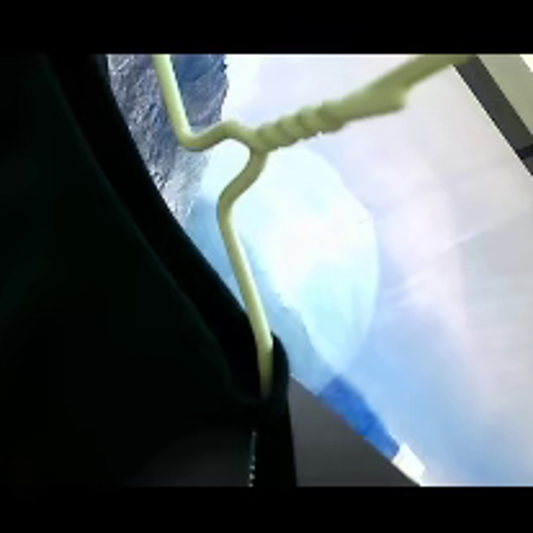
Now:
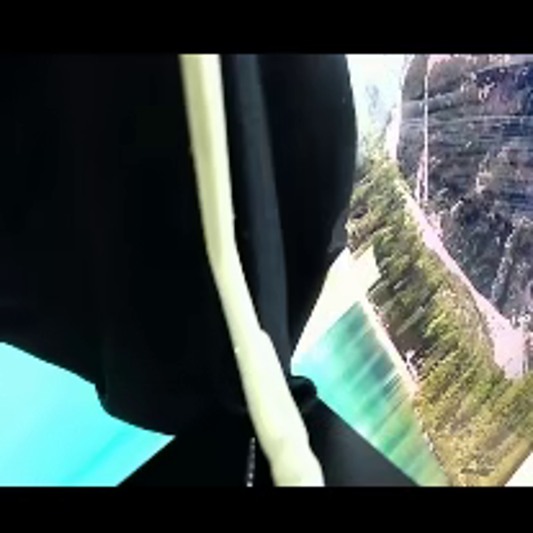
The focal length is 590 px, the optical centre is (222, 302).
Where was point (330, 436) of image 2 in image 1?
on the gripper
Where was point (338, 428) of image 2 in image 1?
on the gripper
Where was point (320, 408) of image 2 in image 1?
on the gripper
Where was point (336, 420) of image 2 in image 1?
on the gripper
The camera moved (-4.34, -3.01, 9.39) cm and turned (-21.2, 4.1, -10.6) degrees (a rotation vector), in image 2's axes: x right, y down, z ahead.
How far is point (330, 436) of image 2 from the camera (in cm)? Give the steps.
In image 1: it moves with the camera, so can't triangulate
Depth by eye ≈ 12.4 cm
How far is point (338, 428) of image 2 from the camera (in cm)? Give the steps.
In image 1: it moves with the camera, so can't triangulate
Depth by eye ≈ 12.8 cm
